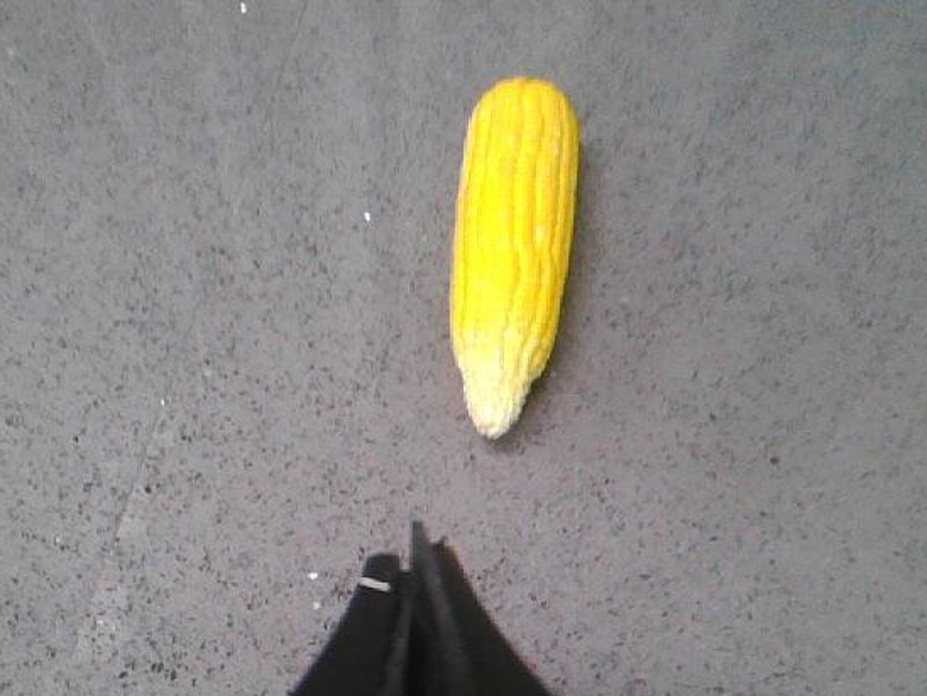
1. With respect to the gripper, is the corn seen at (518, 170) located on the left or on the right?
Should be right.
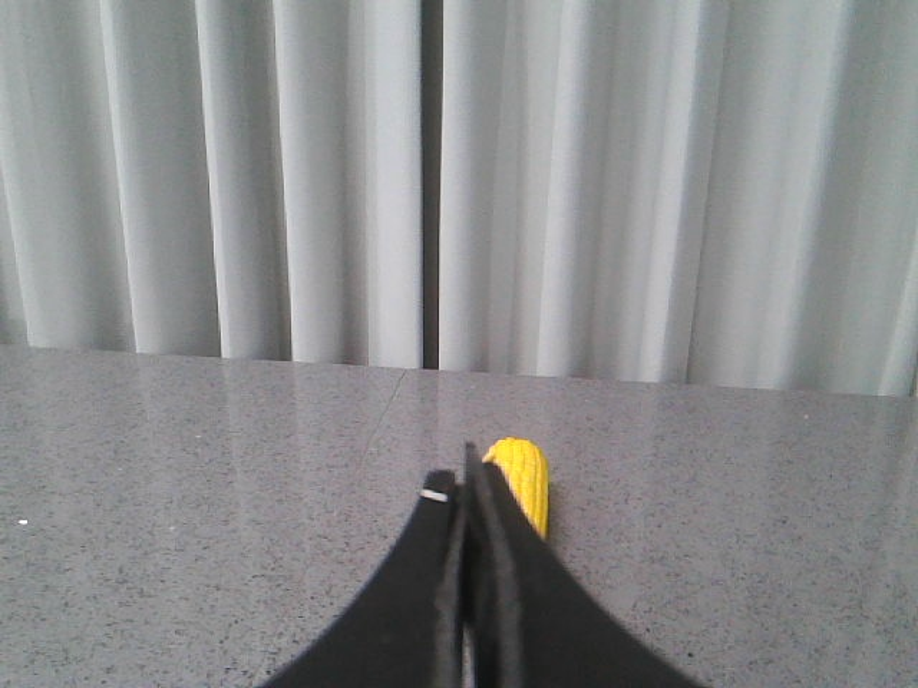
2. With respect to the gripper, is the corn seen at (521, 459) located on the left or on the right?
Should be right.
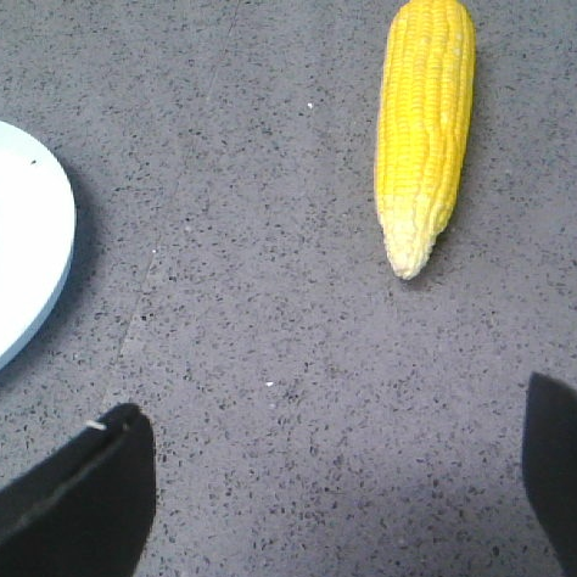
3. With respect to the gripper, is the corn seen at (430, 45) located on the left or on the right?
Should be right.
